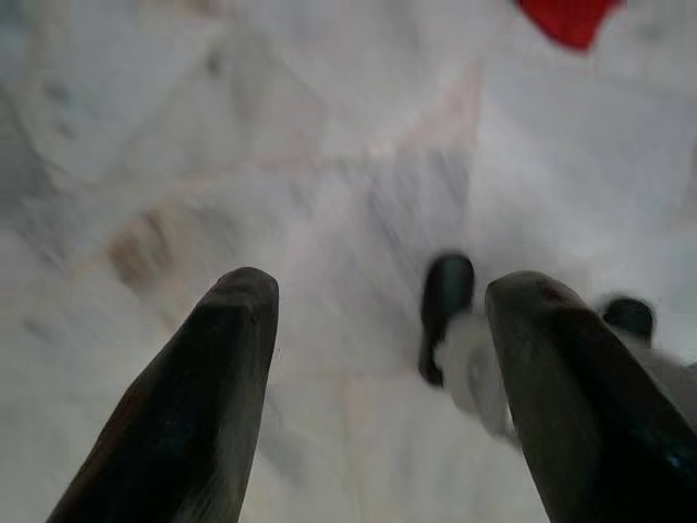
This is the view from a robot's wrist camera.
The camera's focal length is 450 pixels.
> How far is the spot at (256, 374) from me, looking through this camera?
about 8.1 centimetres
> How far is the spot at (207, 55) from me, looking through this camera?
about 60.9 centimetres
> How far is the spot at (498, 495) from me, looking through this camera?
about 65.3 centimetres
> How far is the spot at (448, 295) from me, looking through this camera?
about 58.3 centimetres
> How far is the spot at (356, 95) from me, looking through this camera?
about 60.0 centimetres
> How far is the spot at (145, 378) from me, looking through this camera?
about 6.2 centimetres
